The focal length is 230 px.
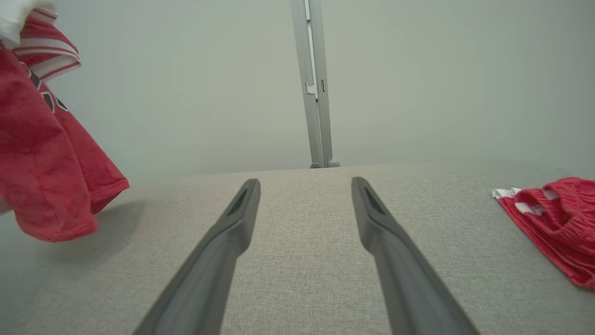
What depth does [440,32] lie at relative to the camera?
54.1cm

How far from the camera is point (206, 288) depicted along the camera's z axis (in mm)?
62

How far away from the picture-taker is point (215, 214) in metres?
0.343

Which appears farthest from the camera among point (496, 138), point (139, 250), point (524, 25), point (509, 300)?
point (496, 138)

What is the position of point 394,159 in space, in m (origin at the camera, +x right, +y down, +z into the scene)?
(0.288, -0.020, 0.672)

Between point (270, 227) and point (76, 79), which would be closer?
point (270, 227)

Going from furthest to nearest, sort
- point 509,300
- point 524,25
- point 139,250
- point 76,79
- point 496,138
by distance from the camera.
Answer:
point 76,79 → point 496,138 → point 524,25 → point 139,250 → point 509,300

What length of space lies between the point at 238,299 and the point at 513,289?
0.820ft

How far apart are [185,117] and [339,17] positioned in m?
0.533

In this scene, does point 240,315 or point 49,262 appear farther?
point 49,262

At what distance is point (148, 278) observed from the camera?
252 mm

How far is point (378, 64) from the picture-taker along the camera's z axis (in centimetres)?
58.9

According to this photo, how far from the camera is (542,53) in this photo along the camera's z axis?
0.517m

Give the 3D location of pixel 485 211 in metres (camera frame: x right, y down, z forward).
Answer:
(0.237, 0.058, 0.281)

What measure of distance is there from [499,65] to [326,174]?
0.533 metres

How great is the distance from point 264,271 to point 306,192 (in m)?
0.153

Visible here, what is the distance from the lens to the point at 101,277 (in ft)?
0.870

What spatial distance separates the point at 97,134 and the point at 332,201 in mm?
920

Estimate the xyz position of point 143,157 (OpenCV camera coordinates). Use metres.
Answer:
(-0.548, -0.029, 0.815)

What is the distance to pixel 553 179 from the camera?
325 millimetres

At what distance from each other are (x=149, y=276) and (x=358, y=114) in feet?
1.910

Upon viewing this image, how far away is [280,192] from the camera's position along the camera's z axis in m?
0.378

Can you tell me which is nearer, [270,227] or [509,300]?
[509,300]
